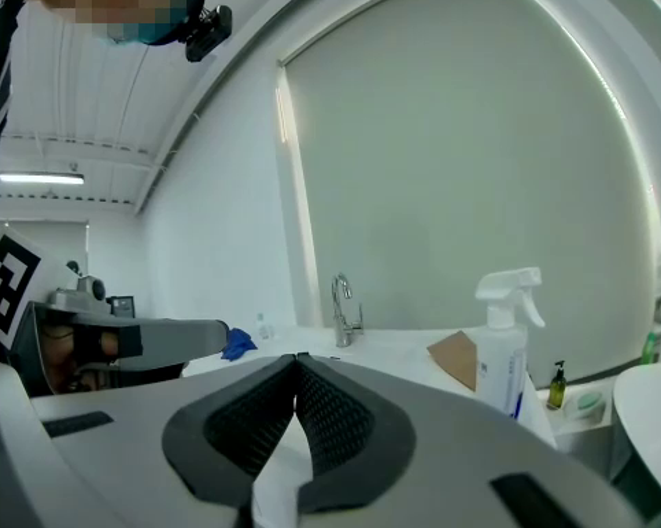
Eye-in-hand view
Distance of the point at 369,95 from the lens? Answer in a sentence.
The depth is 33.1 inches.
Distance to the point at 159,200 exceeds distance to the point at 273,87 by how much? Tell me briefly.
Around 46.2 inches deeper.
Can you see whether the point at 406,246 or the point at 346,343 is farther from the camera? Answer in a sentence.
The farther one is the point at 406,246.
